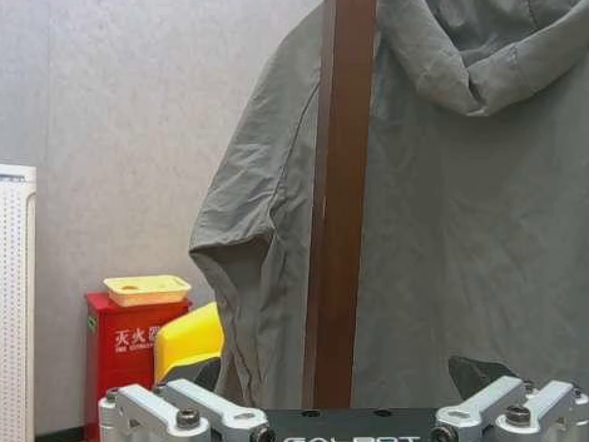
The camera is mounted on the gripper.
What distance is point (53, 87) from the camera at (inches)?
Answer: 61.9
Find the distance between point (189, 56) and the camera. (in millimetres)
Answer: 1814
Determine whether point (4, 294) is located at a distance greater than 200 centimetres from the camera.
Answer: no
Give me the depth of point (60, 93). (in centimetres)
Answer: 158.5
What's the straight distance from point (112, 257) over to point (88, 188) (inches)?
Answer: 10.7
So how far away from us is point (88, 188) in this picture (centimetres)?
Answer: 166.2
